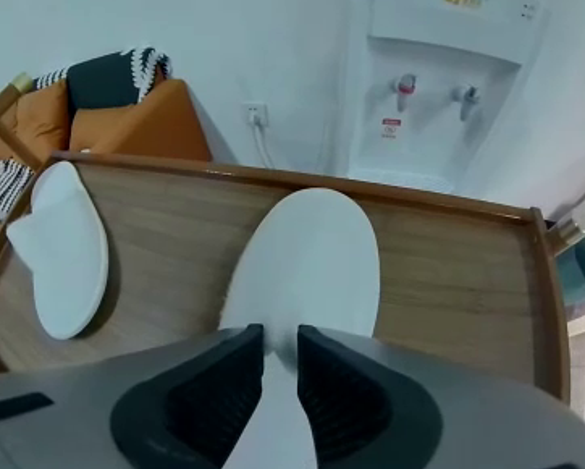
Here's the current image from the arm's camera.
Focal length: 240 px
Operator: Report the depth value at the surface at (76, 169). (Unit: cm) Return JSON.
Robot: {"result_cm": 26.4}
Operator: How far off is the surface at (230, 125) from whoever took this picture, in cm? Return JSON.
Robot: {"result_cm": 82.8}
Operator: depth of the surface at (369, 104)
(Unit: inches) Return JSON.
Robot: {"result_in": 15.0}
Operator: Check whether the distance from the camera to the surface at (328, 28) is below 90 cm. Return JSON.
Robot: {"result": true}
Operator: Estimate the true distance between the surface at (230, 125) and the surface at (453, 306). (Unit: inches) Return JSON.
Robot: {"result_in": 34.7}
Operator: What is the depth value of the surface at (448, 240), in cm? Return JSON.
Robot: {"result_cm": 18.5}
